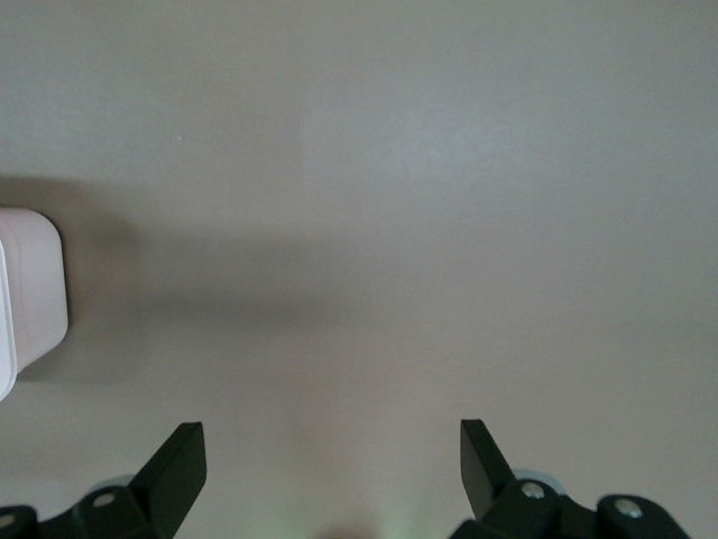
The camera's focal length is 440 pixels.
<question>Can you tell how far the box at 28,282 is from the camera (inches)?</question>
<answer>approximately 19.7 in</answer>
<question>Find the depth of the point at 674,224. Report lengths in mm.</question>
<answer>approximately 578 mm</answer>
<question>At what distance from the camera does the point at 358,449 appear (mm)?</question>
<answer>approximately 651 mm</answer>
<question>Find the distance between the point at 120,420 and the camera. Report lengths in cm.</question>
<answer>approximately 64.2 cm</answer>
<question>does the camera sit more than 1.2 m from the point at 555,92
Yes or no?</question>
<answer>no</answer>
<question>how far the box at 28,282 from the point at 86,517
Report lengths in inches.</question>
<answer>approximately 20.4 in</answer>
